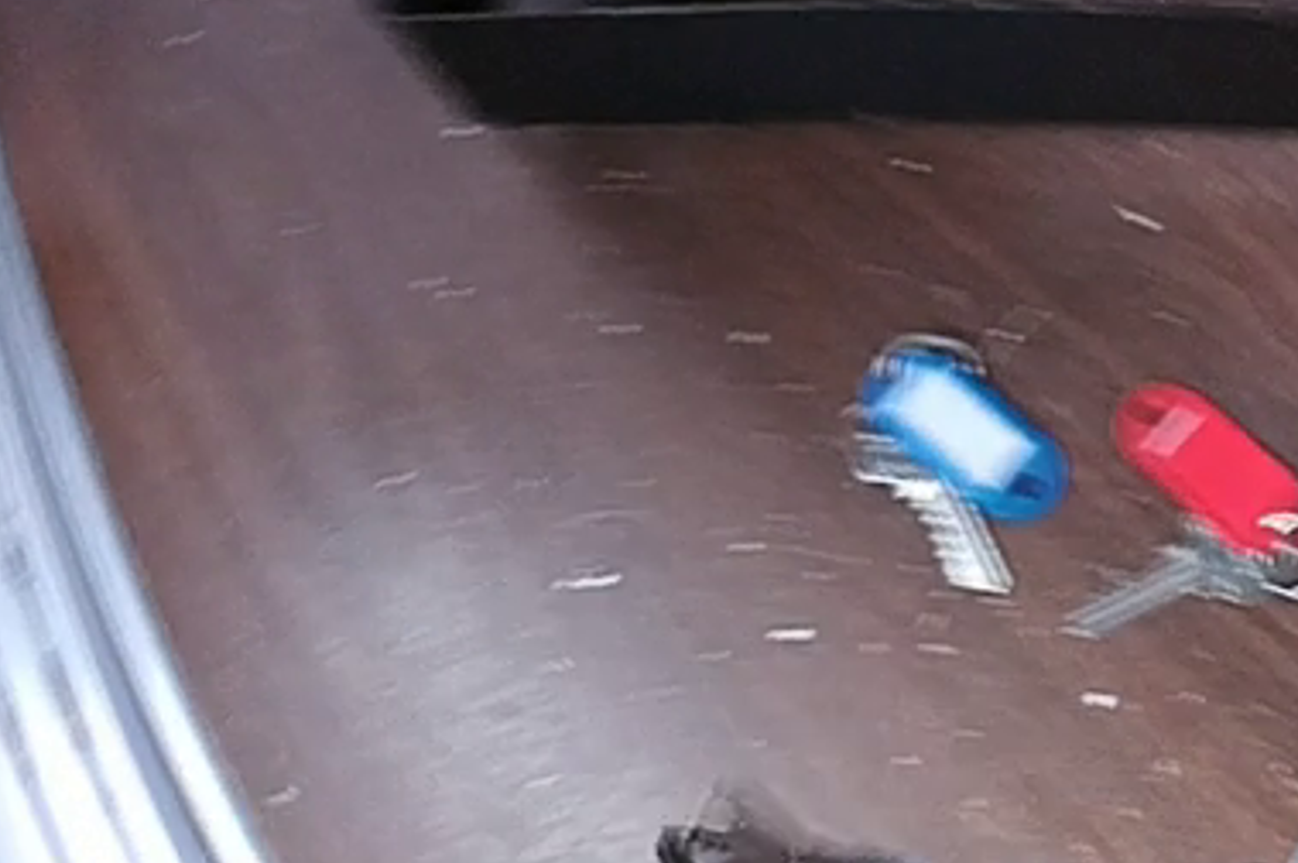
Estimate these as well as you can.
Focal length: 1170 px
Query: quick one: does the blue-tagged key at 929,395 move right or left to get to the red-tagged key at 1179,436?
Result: right
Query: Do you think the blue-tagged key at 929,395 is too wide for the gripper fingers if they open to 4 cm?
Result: no
